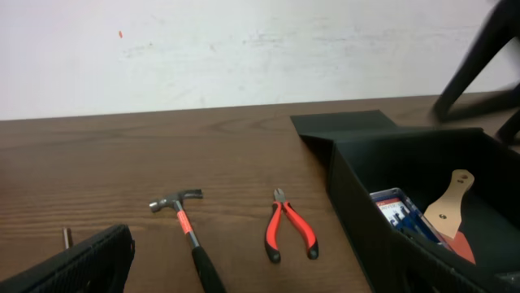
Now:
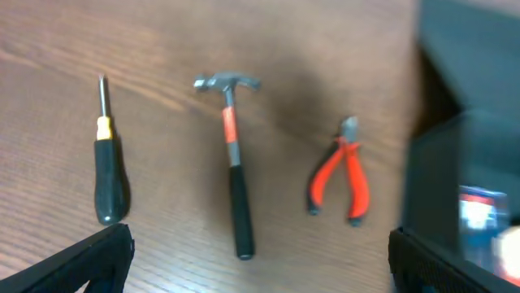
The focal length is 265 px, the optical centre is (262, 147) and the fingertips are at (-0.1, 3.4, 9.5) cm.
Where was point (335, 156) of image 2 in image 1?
[276, 213]
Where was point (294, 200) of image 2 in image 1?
[257, 261]
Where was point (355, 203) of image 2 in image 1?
[306, 237]
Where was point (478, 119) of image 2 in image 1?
[343, 145]
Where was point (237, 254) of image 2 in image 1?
out of view
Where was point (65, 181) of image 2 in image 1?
out of view
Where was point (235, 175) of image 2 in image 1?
[197, 253]
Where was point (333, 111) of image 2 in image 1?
[263, 191]
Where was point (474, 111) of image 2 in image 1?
[337, 141]
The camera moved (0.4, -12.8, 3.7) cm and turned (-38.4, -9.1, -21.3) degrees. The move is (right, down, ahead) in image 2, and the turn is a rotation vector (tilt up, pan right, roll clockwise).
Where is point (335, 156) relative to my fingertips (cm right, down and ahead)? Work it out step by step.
Match in image 1: (276, 213)
Lens distortion: small
Without the rotation = (276, 213) rotated by (38.4, 9.1, 21.3) degrees = (330, 40)
Shift in y = 40 - 156 = -116 px
Pixels from centre = 40 - 147 = -107 px
Depth = (focal length · move down - pixels from centre · move ahead) / shift = (265 · (-12.8) - (-107) · 3.7) / (-116) = (-3392 - (-395.9)) / (-116) = -2996.1 / (-116) = 25.8 cm
Right of the camera = (x - centre x) · depth / focal length = (335 - 262) · 25.8 / 265 = 7.1 cm
Down from the camera = (y - centre y) · depth / focal length = (156 - 147) · 25.8 / 265 = 0.9 cm
From the fingertips = (right, down, depth) - fingertips = (7.1, 0.9, 25.8) - (-0.1, 3.4, 9.5) = (7.2, -2.5, 16.3) cm
Would closing now pinch that exact spot? no
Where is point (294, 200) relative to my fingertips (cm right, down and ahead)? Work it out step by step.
Match in image 1: (257, 261)
Lens distortion: small
Without the rotation = (257, 261) rotated by (38.4, 9.1, 21.3) degrees = (293, 78)
Shift in y = 78 - 200 = -122 px
Pixels from centre = 78 - 147 = -69 px
Depth = (focal length · move down - pixels from centre · move ahead) / shift = (265 · (-12.8) - (-69) · 3.7) / (-122) = (-3392 - (-255.3)) / (-122) = -3136.7 / (-122) = 25.7 cm
Right of the camera = (x - centre x) · depth / focal length = (294 - 262) · 25.7 / 265 = 3.1 cm
Down from the camera = (y - centre y) · depth / focal length = (200 - 147) · 25.7 / 265 = 5.1 cm
From the fingertips = (right, down, depth) - fingertips = (3.1, 5.1, 25.7) - (-0.1, 3.4, 9.5) = (3.2, 1.7, 16.2) cm
Would closing now pinch that exact spot? no
